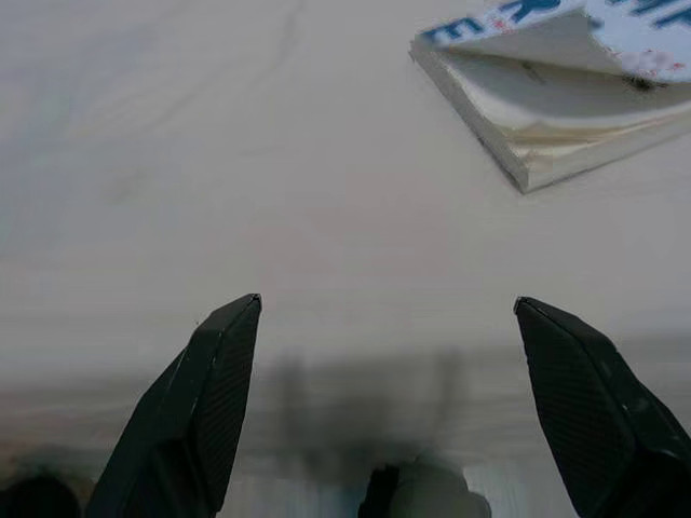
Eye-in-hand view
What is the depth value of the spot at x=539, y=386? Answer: ~99 millimetres
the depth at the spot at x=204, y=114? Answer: ~307 millimetres
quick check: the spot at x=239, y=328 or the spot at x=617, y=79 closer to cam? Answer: the spot at x=239, y=328
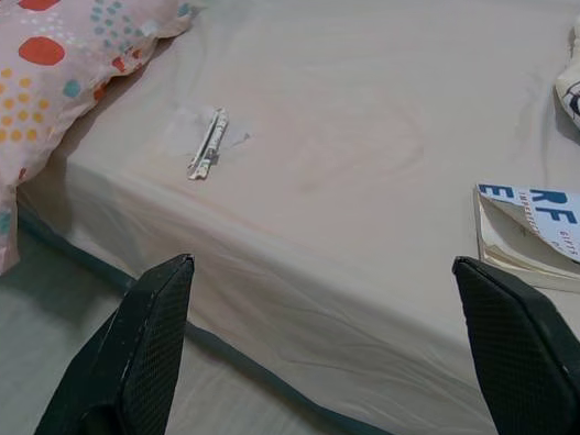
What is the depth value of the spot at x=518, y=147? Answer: ~626 millimetres
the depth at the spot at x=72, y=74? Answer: ~673 millimetres
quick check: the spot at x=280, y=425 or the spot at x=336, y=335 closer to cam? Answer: the spot at x=336, y=335
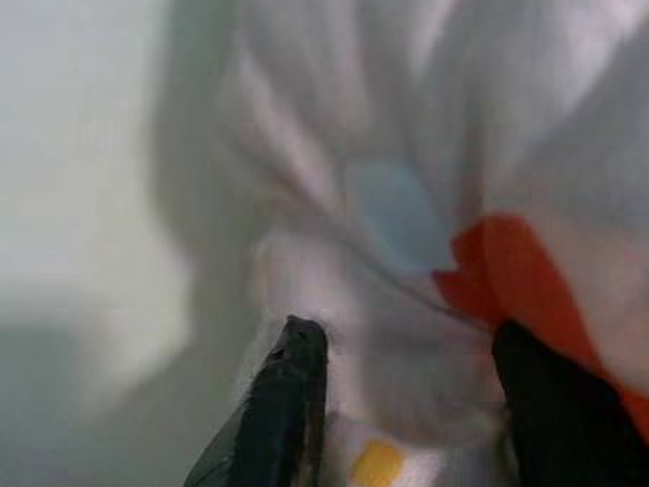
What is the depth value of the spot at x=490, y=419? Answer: ~95 millimetres
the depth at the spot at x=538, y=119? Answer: ~68 millimetres
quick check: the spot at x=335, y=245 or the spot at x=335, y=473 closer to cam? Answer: the spot at x=335, y=473
